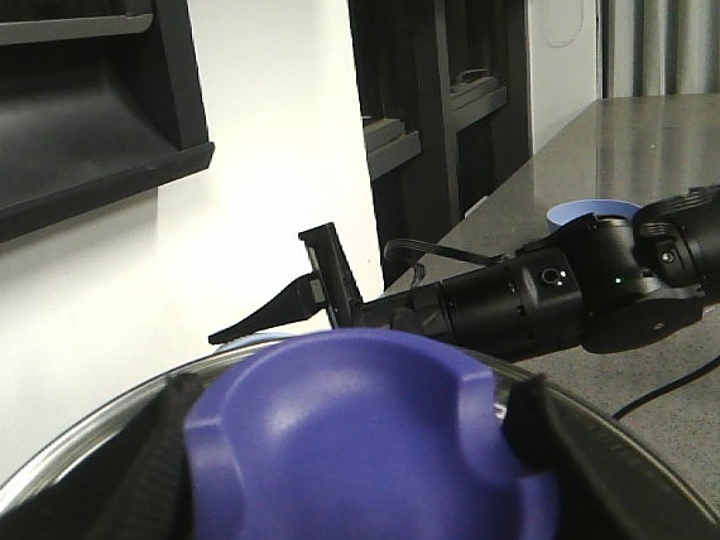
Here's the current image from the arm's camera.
Query: Is it the spot at x=579, y=390 or the spot at x=342, y=288 that's farther from the camera?
Result: It's the spot at x=579, y=390.
Query: Give me the range from the camera to the spot at x=90, y=261. [cm] Round it.
Result: The camera is 51cm from the spot at x=90, y=261.
Query: What depth does the camera see the spot at x=546, y=266 at, in cm? Round it.
Result: It's roughly 34cm from the lens.
Query: Can you tell how much farther the camera is from the spot at x=267, y=125 than from the spot at x=619, y=284, in cm? Round it.
Result: It's 37cm farther away.
Query: Compute the depth of the spot at x=373, y=487 in camera coordinates. [cm] Round it.
Result: Maybe 9cm.
Query: What is the direct line distance between the spot at x=619, y=284 and the spot at x=579, y=390, in cm? Round it.
Result: Roughly 39cm.
Query: Now find how far the spot at x=546, y=266 is from the spot at x=267, y=125. [cm] Round it.
Result: My estimate is 43cm.
Query: distance from the spot at x=342, y=288 to the spot at x=373, y=487, in cm? Round it.
Result: My estimate is 27cm.
